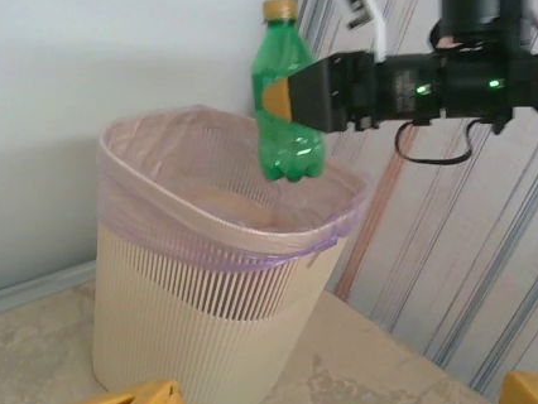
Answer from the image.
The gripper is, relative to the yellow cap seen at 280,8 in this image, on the right.
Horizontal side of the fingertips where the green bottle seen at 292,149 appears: left
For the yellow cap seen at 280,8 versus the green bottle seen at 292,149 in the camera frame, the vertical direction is up.
